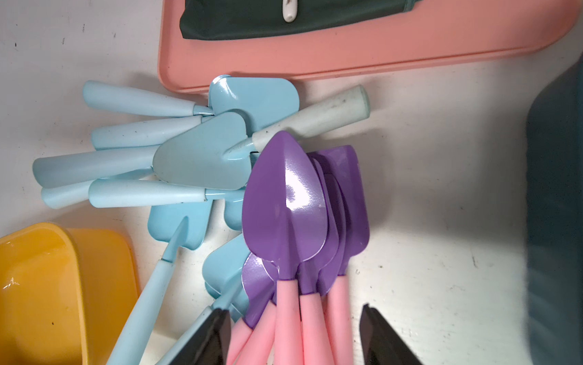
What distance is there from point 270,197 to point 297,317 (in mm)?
90

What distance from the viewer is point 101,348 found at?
19.7cm

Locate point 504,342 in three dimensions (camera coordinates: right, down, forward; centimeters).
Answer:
(16.0, 11.2, 17.0)

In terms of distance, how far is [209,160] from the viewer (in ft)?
0.727

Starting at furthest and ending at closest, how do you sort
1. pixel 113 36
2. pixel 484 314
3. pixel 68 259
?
pixel 113 36, pixel 68 259, pixel 484 314

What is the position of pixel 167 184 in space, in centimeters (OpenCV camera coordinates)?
(-11.7, 0.2, 21.8)

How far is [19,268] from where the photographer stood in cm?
29.8

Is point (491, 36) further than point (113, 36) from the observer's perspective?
No

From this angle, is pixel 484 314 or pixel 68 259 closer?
pixel 484 314

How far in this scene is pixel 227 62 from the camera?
0.843ft

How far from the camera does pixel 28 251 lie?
0.891ft

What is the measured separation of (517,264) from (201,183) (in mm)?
263

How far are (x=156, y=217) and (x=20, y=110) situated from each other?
0.313m

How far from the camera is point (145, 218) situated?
26.7 centimetres

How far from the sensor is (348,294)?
0.201 m

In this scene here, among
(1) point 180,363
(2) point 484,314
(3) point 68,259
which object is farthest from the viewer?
(3) point 68,259

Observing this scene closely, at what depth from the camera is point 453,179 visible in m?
0.190

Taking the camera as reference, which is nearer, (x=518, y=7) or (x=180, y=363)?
(x=180, y=363)

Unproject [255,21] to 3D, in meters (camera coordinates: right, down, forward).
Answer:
(-0.038, -0.158, 0.247)

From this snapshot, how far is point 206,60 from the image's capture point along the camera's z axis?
0.869ft

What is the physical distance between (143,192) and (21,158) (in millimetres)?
286

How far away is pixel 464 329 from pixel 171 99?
0.322 m

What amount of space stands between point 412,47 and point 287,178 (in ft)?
0.513
